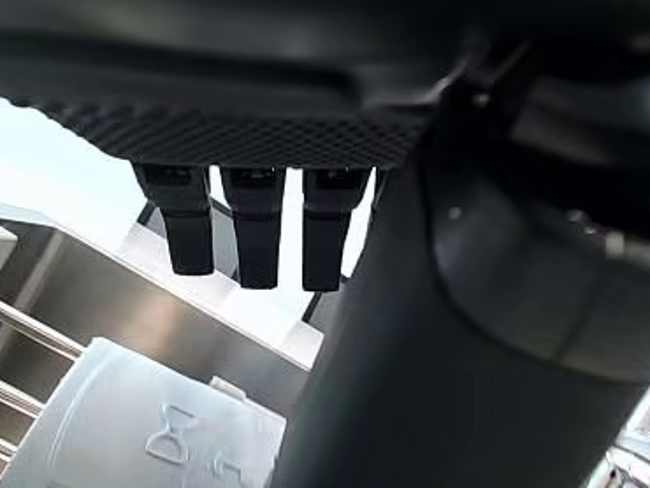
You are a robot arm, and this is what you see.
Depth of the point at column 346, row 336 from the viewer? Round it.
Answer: 6 centimeters
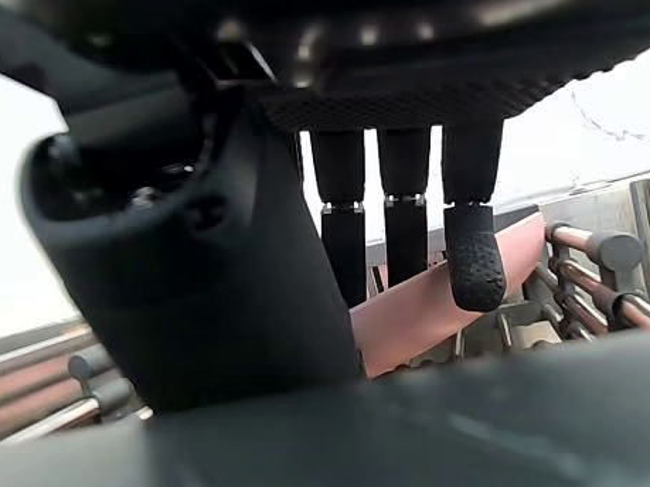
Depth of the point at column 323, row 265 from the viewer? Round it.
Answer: 7 centimeters
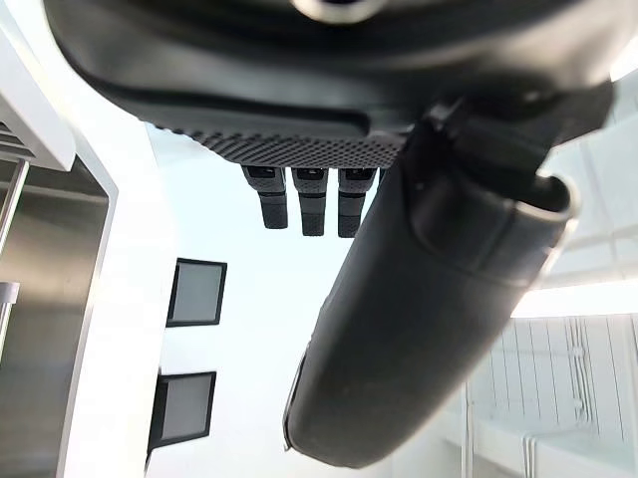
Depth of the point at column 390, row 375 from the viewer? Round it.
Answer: 7 centimeters
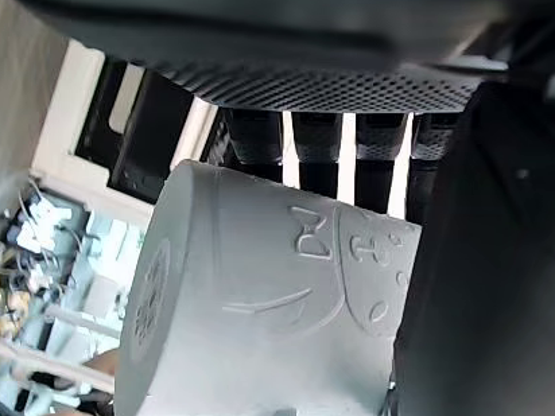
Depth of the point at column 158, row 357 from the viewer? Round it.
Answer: 8 centimeters
